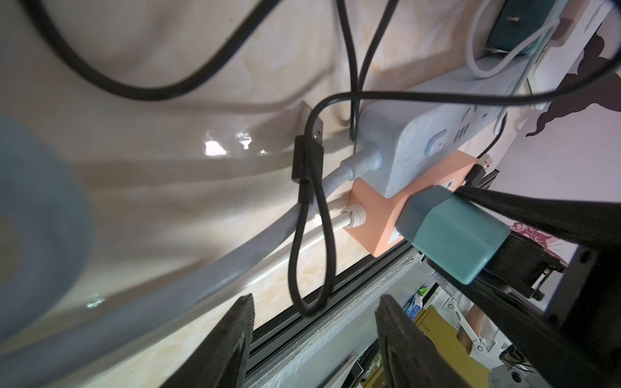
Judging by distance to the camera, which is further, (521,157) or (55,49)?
(521,157)

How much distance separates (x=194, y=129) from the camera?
0.211 feet

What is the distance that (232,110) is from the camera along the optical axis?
2.70 inches

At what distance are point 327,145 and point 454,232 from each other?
0.258 ft

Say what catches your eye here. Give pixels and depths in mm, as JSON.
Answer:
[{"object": "peach-orange plastic power strip", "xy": [373, 215], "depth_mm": 133}]

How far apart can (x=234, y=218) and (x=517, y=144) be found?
77.3 centimetres

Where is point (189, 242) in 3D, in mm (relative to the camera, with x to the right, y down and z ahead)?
(-46, 19, 82)

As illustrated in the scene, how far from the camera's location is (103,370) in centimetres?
8.5

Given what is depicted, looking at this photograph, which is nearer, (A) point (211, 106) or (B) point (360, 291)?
(A) point (211, 106)

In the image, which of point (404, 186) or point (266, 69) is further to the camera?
point (404, 186)

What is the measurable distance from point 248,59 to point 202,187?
42mm

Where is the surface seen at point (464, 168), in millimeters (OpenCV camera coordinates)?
(119, -14, 170)

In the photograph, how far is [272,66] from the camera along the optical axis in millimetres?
70

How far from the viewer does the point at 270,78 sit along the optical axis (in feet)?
0.233

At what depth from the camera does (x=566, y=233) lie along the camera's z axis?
106 millimetres

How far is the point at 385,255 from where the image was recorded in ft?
0.916

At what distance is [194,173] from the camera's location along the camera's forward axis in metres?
0.071

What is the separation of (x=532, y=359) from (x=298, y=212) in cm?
13.3
